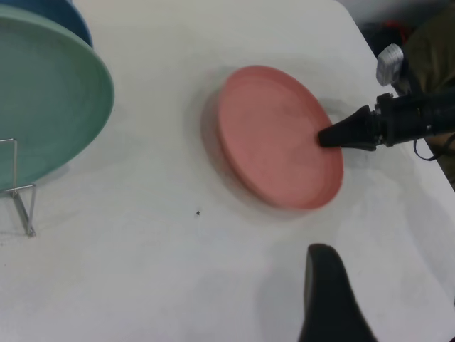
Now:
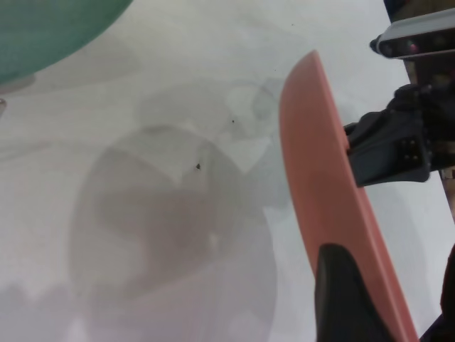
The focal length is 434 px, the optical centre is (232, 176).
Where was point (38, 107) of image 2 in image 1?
[71, 223]
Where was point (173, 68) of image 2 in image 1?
[160, 184]
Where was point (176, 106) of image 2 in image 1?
[164, 208]
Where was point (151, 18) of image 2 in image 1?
[142, 155]
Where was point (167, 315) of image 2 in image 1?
out of view
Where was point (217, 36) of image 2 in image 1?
[190, 157]
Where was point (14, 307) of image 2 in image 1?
out of view
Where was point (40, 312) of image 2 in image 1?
out of view
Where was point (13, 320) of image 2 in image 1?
out of view
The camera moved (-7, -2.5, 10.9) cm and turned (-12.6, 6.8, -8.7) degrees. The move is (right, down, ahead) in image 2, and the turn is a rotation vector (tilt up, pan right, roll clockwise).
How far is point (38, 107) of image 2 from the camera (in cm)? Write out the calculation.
Same point in image 1: (71, 223)
Lens distortion: small
With the camera's turn undone = (71, 223) rotated by (12.6, -6.8, 8.7) degrees = (10, 97)
Disparity in x = 10 - 38 = -28 px
Pixels from centre = 10 - 232 = -222 px
Depth = (focal length × move right - pixels from centre × move ahead) / disparity = (434 × (-7) - (-222) × 10.9) / (-28) = (-3038 - (-2419.8)) / (-28) = -618.2 / (-28) = 22.1 cm
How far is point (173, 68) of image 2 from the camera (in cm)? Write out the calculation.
Same point in image 1: (160, 184)
Lens distortion: small
With the camera's turn undone = (160, 184) rotated by (12.6, -6.8, 8.7) degrees = (110, 71)
Disparity in x = 110 - 173 = -63 px
Pixels from centre = 110 - 232 = -122 px
Depth = (focal length × move right - pixels from centre × move ahead) / disparity = (434 × (-7) - (-122) × 10.9) / (-63) = (-3038 - (-1329.8)) / (-63) = -1708.2 / (-63) = 27.1 cm
